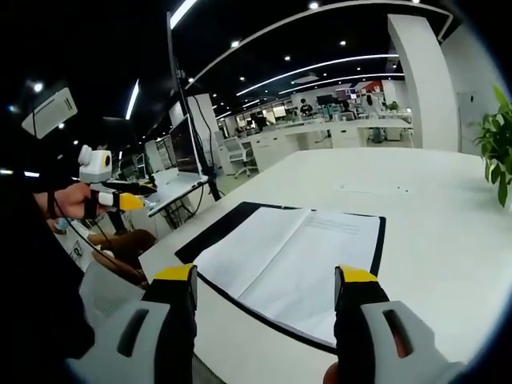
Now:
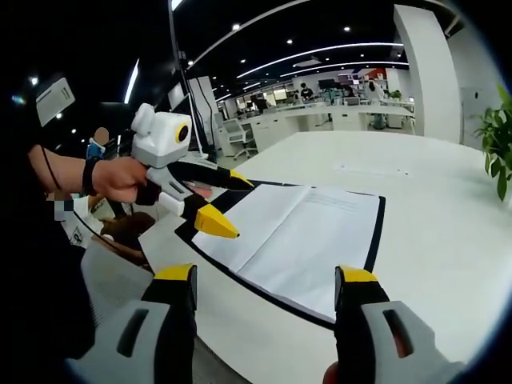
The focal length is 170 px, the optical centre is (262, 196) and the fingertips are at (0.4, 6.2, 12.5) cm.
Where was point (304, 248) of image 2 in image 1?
[304, 274]
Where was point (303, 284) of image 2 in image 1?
[303, 310]
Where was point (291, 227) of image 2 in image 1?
[291, 252]
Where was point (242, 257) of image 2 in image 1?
[242, 283]
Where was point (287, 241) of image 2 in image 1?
[287, 267]
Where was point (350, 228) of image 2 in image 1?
[350, 251]
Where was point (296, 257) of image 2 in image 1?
[296, 282]
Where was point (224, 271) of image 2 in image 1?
[224, 296]
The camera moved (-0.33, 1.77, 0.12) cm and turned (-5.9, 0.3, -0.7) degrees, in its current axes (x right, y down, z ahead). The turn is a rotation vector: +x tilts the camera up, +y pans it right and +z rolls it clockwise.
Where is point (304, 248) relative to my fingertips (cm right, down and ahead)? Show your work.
Same point in image 1: (304, 274)
Lens distortion: small
Without the rotation = (304, 274) rotated by (5.9, -0.3, 0.7) degrees = (301, 254)
Disparity in y = 254 − 248 = 6 px, too small to triangulate
Depth ≈ 27.8 cm
Right of the camera ≈ 7.2 cm
Down from the camera ≈ 9.1 cm
From the fingertips = (right, down, depth) − fingertips = (7.2, 9.1, 27.8) − (0.4, 6.2, 12.5) = (6.8, 2.9, 15.3) cm
Would closing now pinch that exact spot? no
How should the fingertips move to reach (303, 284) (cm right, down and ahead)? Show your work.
Same point in image 1: (303, 310)
Lens distortion: too large to triangulate
Depth ≈ 21.6 cm
Right of the camera ≈ 5.9 cm
Down from the camera ≈ 12.7 cm
From the fingertips = (right, down, depth) − fingertips = (5.9, 12.7, 21.6) − (0.4, 6.2, 12.5) = (5.5, 6.5, 9.1) cm
Would closing now pinch that exact spot? no
